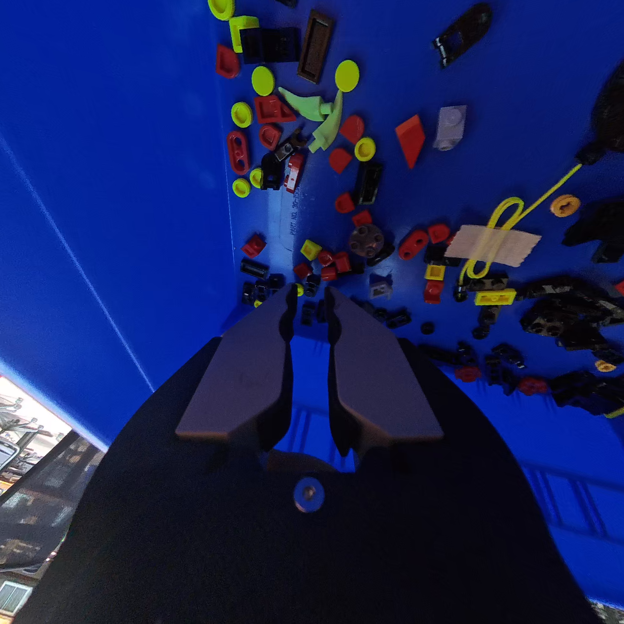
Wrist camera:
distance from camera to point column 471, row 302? About 143 millimeters.
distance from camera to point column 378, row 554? About 43 millimeters.
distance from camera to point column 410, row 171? About 106 millimeters.
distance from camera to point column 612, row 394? About 162 millimeters.
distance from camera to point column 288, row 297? About 119 millimeters.
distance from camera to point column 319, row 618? About 37 millimeters.
